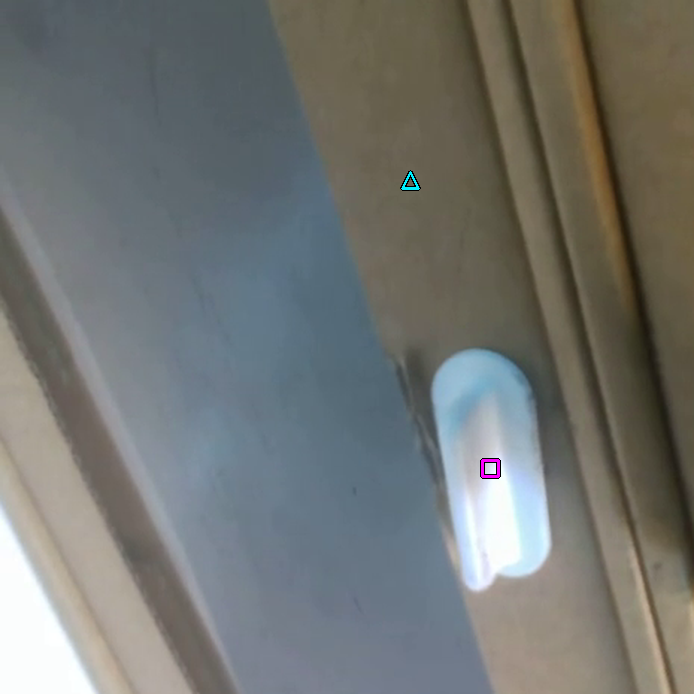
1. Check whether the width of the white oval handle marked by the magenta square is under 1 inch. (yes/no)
yes
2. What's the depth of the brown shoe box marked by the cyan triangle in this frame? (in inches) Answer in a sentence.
The z-distance from the camera to the brown shoe box marked by the cyan triangle is 4.6 inches.
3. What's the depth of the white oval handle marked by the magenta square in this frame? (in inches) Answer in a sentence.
From the viewpoint of this photo, the white oval handle marked by the magenta square is 5.0 inches away.
